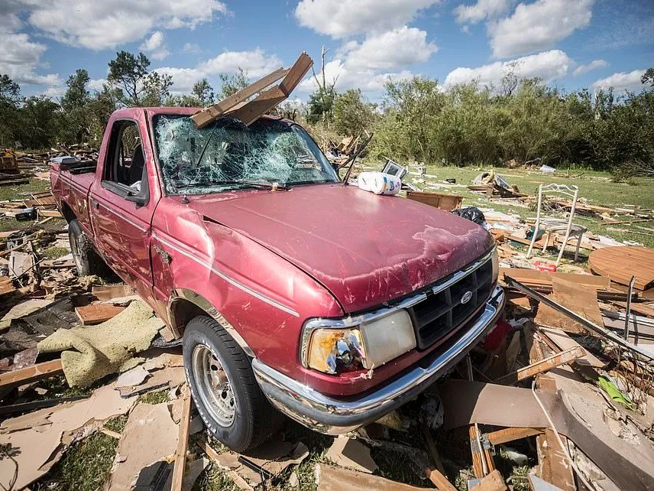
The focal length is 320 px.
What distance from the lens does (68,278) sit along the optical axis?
13.7ft

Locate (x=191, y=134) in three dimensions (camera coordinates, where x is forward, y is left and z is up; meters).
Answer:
(2.60, 1.10, 0.90)

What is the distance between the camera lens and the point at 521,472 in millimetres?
2019

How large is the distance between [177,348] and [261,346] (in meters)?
1.84

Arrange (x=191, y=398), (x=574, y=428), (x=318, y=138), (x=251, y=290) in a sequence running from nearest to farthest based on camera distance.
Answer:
(x=251, y=290) → (x=574, y=428) → (x=191, y=398) → (x=318, y=138)

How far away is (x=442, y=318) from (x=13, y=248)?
6670mm

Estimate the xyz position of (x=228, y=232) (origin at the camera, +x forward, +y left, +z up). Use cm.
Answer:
(177, 55, 7)

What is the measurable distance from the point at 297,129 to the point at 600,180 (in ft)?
82.7

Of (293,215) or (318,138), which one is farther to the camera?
(318,138)

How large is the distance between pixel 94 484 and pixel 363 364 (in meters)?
1.79

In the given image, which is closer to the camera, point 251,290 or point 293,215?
point 251,290

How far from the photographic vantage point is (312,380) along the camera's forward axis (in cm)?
146

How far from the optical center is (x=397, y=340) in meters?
1.55

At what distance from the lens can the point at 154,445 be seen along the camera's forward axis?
2.09 metres

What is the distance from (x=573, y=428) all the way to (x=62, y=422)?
3.34 meters

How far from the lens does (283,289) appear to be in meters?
1.48

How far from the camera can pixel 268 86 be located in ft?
9.10

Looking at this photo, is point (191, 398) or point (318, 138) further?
point (318, 138)

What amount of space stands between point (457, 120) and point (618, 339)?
2720 centimetres

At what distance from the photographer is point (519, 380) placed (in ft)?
7.91

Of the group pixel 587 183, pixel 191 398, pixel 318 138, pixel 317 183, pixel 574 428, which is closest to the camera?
pixel 574 428

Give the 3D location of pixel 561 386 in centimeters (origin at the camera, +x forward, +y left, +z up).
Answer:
(239, -171, -103)

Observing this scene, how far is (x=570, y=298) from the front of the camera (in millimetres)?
3289
